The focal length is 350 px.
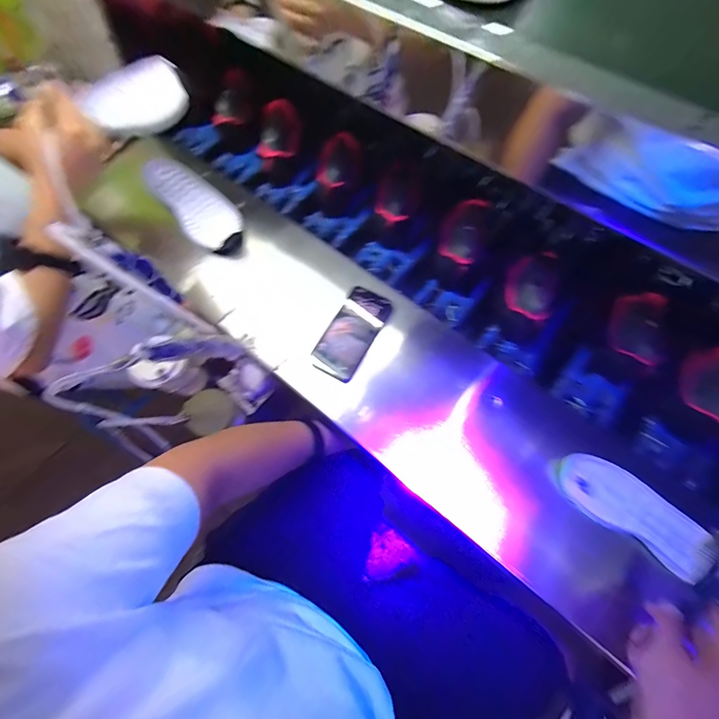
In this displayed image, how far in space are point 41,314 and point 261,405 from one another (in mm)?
314

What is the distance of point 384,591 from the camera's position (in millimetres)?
594

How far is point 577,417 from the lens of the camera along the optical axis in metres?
0.553

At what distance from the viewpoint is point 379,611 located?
577mm

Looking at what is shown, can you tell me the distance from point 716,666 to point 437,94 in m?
1.077

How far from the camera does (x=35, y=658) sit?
0.183 m

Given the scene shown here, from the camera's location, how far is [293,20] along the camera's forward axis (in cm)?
61.7

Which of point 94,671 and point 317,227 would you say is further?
point 317,227

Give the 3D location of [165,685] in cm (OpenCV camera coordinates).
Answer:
(-13.3, 22.3, 23.7)

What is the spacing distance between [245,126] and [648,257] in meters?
0.875

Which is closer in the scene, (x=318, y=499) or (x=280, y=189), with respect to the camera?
(x=318, y=499)

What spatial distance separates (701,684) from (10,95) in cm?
154.0

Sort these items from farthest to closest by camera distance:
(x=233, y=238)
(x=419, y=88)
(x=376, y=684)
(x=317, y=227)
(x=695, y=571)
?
(x=419, y=88) → (x=317, y=227) → (x=233, y=238) → (x=695, y=571) → (x=376, y=684)

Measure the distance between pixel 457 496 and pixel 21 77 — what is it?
4.307 feet

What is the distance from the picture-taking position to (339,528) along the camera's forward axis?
65.2 cm

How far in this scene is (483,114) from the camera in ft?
2.751

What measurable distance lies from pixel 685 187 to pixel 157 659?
1064 millimetres

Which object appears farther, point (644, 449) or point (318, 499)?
point (318, 499)

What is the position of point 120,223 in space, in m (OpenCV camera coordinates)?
(-0.577, -0.329, 0.834)

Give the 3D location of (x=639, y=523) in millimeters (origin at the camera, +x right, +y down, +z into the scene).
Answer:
(370, 216, 457)

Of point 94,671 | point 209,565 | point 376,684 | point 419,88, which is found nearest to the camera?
point 94,671

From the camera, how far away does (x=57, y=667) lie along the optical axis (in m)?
0.190

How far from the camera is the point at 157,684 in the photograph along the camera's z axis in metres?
0.234
